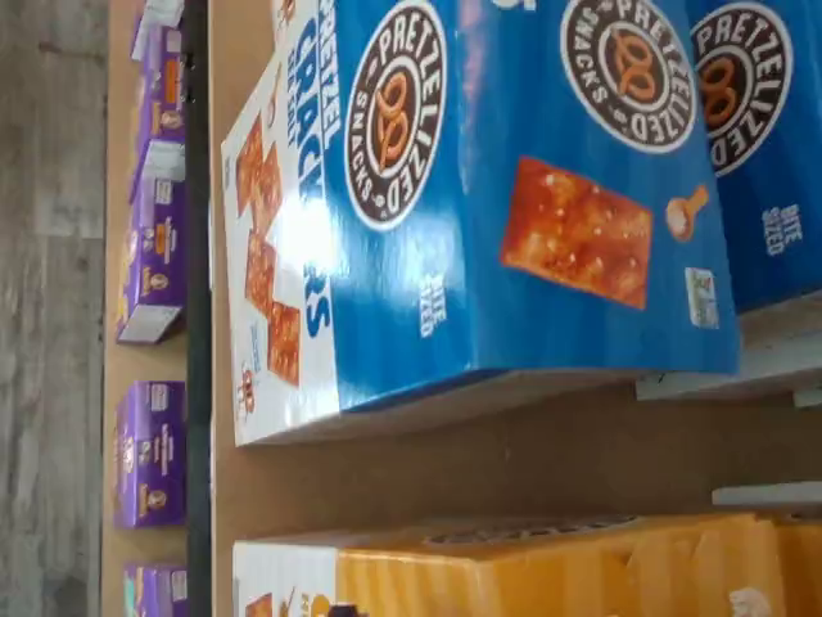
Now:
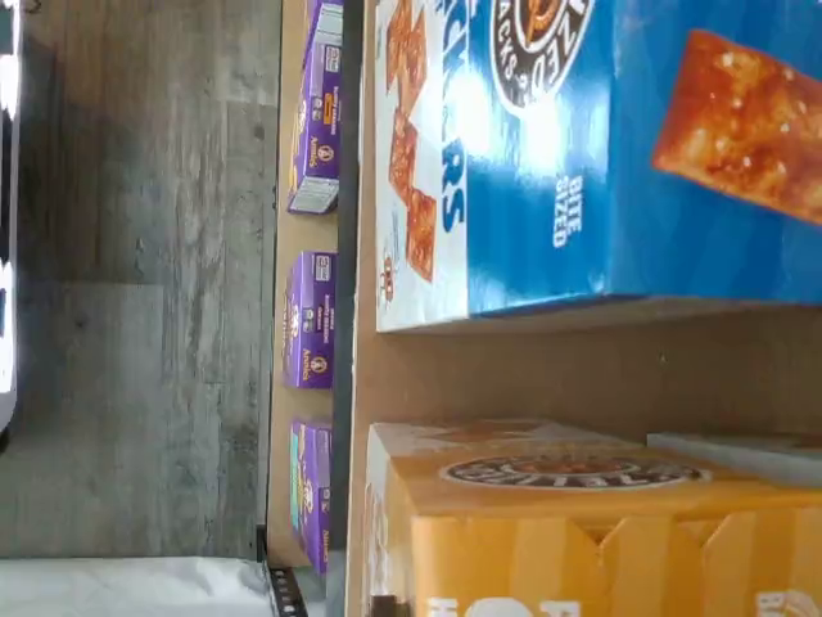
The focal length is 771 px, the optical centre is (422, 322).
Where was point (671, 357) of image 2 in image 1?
[514, 450]
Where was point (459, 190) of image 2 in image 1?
[323, 298]
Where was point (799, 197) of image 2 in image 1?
[615, 284]
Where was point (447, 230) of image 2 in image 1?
[313, 336]
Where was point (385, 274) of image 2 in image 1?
[244, 387]
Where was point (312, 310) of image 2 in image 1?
[149, 441]
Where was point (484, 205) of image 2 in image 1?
[350, 308]
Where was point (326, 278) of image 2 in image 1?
[163, 407]
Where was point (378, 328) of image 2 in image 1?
[237, 442]
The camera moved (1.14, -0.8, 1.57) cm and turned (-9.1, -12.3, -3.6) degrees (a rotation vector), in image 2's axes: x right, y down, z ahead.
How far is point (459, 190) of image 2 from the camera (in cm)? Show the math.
Match in image 1: (323, 298)
Lens distortion: small
With the camera's turn undone = (323, 298) rotated by (9.1, 12.3, 3.6) degrees = (495, 173)
Parallax in x = 495 - 459 = 36 px
Pixels from centre = 495 - 422 = 73 px
Depth = (focal length · move right - pixels from centre · move ahead) / parallax = (771 · 1.14 - 73 · 1.57) / 36 = (878.94 - 114.61) / 36 = 764.33 / 36 = 21.2 cm
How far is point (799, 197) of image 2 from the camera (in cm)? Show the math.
Match in image 1: (615, 284)
Lens distortion: small
With the camera's turn undone = (615, 284) rotated by (9.1, 12.3, 3.6) degrees = (817, 170)
Parallax in y = 170 - 197 = -27 px
Pixels from centre = 170 - 322 = -152 px
Depth = (focal length · move down - pixels from centre · move ahead) / parallax = (771 · (-0.8) - (-152) · 1.57) / (-27) = (-616.8 - (-238.64)) / (-27) = -378.16 / (-27) = 14.0 cm
